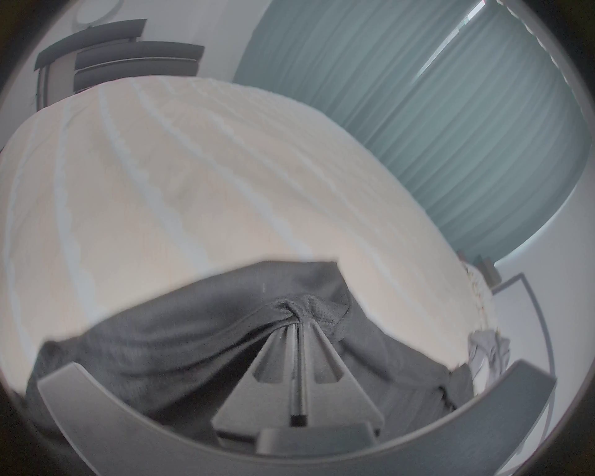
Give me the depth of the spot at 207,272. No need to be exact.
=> 9 centimeters
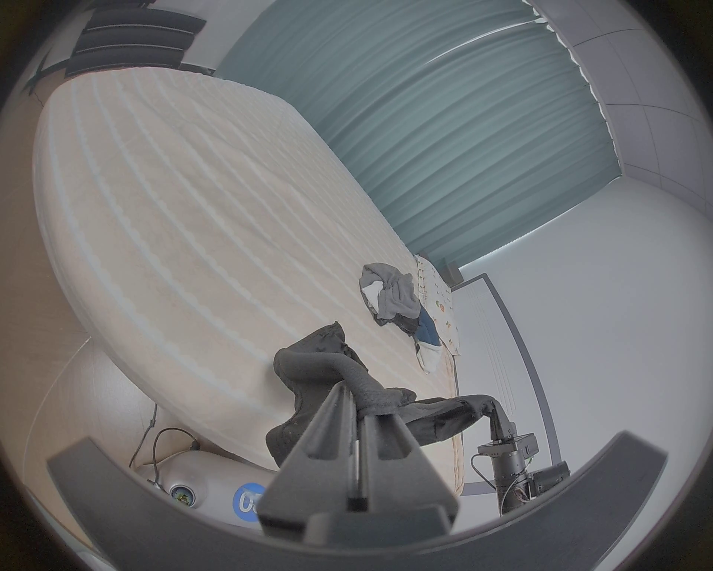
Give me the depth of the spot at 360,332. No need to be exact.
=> 53 centimeters
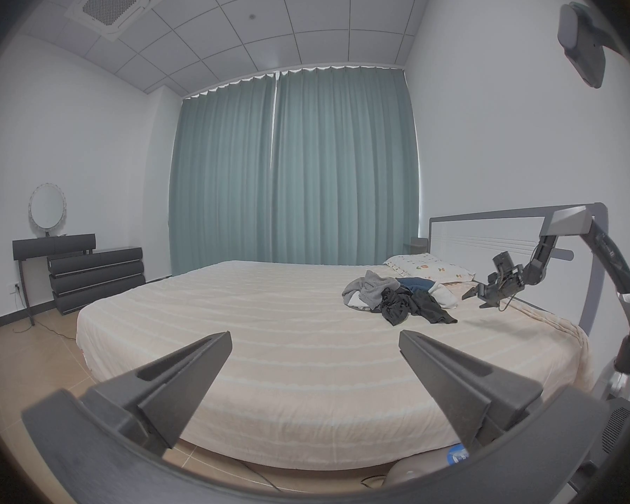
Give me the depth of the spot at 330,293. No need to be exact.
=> 92 centimeters
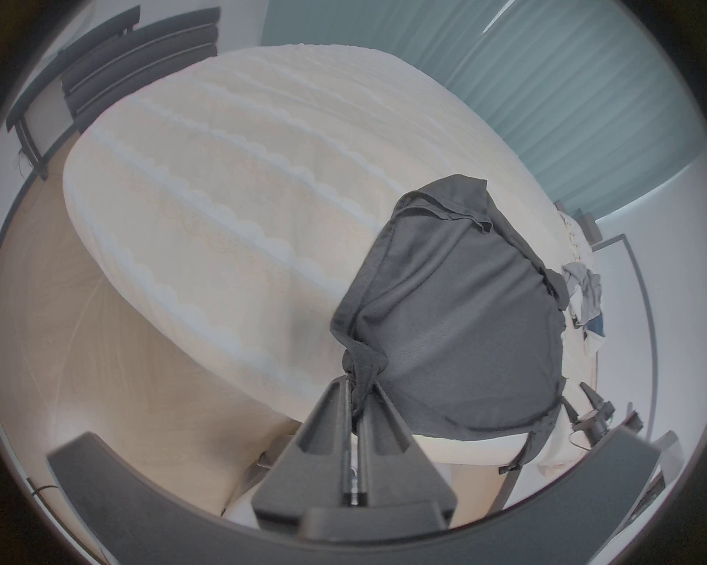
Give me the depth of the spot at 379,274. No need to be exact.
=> 16 centimeters
